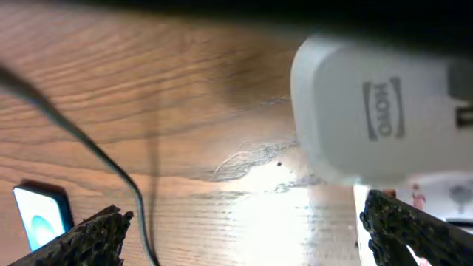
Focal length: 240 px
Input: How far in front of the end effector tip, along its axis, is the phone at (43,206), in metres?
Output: 0.108 m
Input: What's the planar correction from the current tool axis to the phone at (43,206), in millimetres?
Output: Left by 188 mm and down by 92 mm
